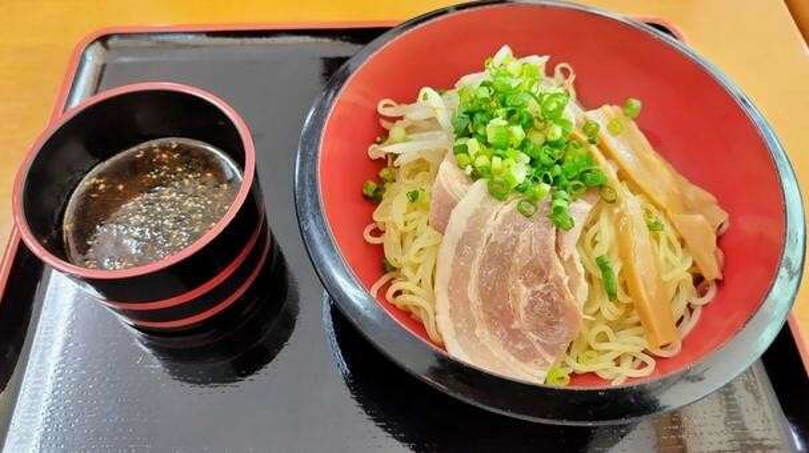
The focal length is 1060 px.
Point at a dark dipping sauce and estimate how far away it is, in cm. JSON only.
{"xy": [148, 203], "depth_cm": 39.4}
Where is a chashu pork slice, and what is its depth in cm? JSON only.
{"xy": [503, 288], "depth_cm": 38.9}
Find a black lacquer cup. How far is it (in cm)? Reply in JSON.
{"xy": [176, 272], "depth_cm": 36.4}
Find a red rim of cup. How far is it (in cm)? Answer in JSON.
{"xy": [172, 257], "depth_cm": 36.2}
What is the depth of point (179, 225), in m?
0.39
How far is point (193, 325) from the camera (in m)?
0.39
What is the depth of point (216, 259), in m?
0.37
